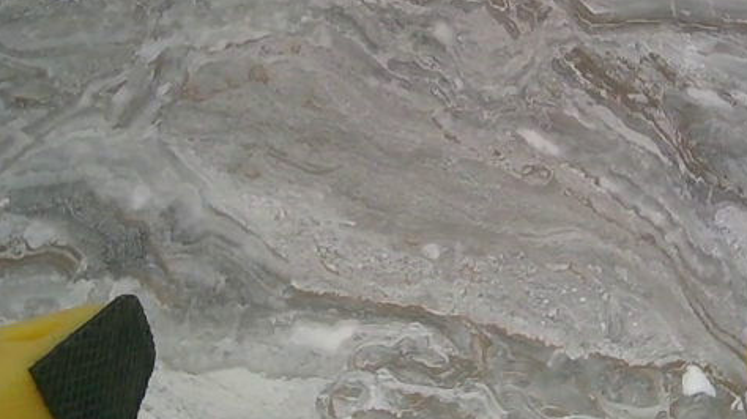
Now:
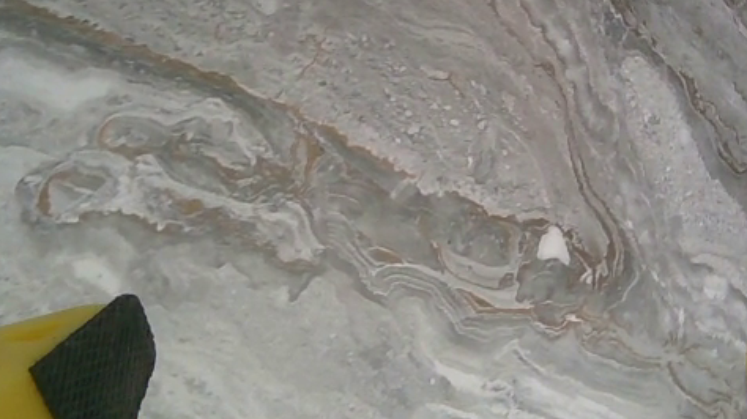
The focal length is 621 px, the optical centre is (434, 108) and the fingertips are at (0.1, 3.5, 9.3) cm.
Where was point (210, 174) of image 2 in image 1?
[422, 373]
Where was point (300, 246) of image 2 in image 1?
[491, 414]
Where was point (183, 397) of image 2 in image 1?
out of view
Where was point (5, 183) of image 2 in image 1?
[310, 401]
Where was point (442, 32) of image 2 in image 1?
[555, 236]
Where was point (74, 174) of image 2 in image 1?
[344, 388]
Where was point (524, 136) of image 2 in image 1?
[643, 296]
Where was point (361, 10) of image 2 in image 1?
[494, 238]
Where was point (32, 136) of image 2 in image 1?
[318, 369]
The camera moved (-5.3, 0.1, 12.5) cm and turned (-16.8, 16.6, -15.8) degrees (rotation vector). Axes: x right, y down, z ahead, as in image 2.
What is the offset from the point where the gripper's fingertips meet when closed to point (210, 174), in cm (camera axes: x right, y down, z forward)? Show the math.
Same point in image 1: (422, 373)
Lens distortion: small, but the shift is too small to rely on once the turn is undone
Estimated depth: about 22.6 cm
Right of the camera = (x - centre x) * depth / focal length = (210 - 434) * 22.6 / 621 = -8.2 cm
Down from the camera = (y - centre y) * depth / focal length = (174 - 108) * 22.6 / 621 = 2.4 cm
From the fingertips = (right, down, depth) - fingertips = (-8.2, 2.4, 22.6) - (0.1, 3.5, 9.3) = (-8.3, -1.1, 13.3) cm
Would the fingertips close on that exact spot? no
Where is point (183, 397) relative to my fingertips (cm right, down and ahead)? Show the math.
Same point in image 1: out of view, so can't triangulate
Estimated depth: about 21.0 cm
Right of the camera: about -8.6 cm
Down from the camera: about 9.9 cm
From the fingertips = (right, down, depth) - fingertips = (-8.6, 9.9, 21.0) - (0.1, 3.5, 9.3) = (-8.7, 6.4, 11.7) cm
Would the fingertips close on that exact spot? no
